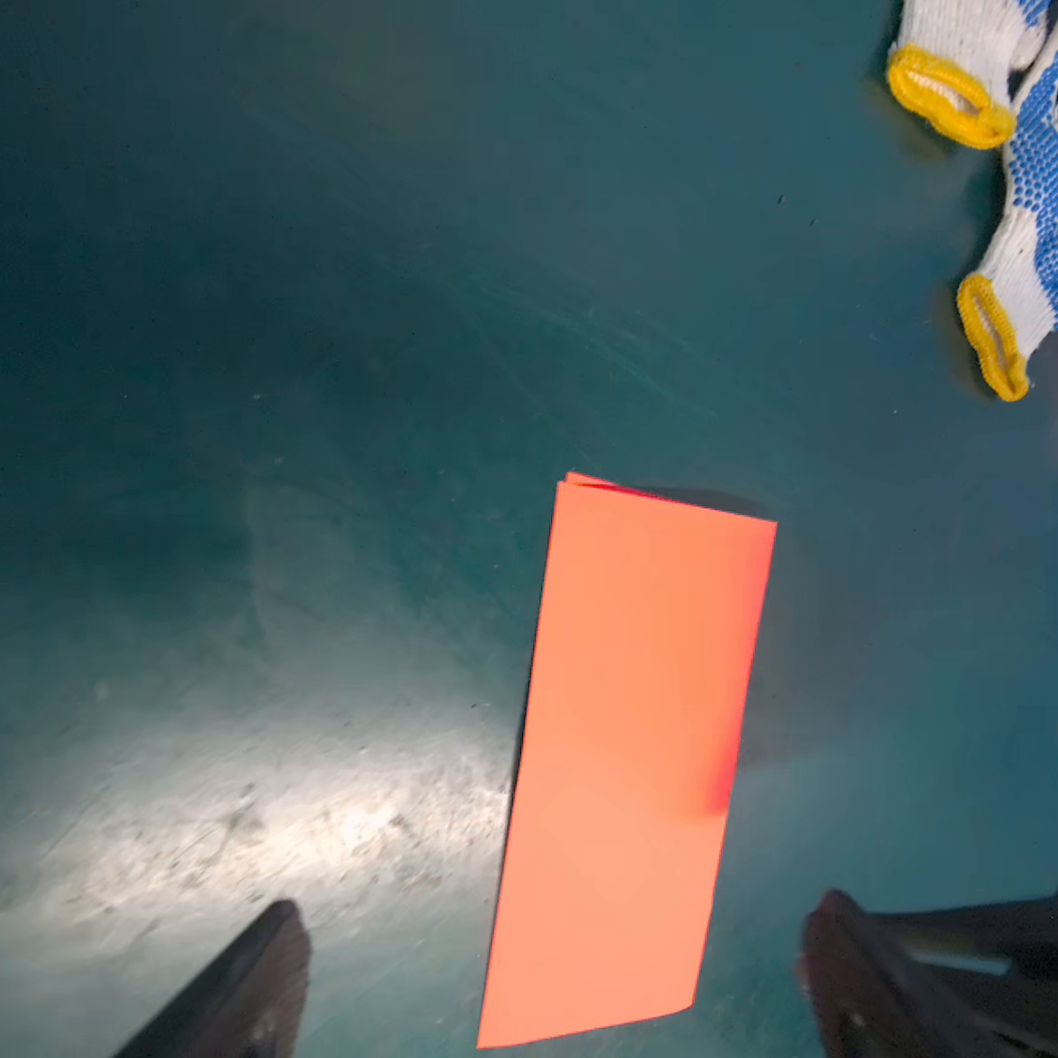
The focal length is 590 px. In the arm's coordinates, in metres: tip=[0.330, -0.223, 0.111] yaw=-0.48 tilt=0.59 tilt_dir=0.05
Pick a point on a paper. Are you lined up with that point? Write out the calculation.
Paper: at (657, 567)
Spot straight below the gripper: (385, 686)
Offset right in the image ≈ 0.102 m
Offset up in the image ≈ 0.025 m
Image right, in the arm's axes = (cos(yaw), sin(yaw)) = (cos(-0.48), sin(-0.48)) = (0.887, -0.462)
Image up, in the arm's axes = (-sin(yaw), cos(yaw)) = (0.462, 0.887)
Move = offset right * image right + offset up * image up = 0.102 * (0.887, -0.462) + 0.025 * (0.462, 0.887) = (0.102, -0.025) m
Target = tip + move = (0.330, -0.223) + (0.102, -0.025) = (0.432, -0.248) m
Length of the move = sqrt(0.102^2 + (-0.025)^2) = 0.105 m
Lined up (within 0.02 m)? 0.105 >= 0.02, so no
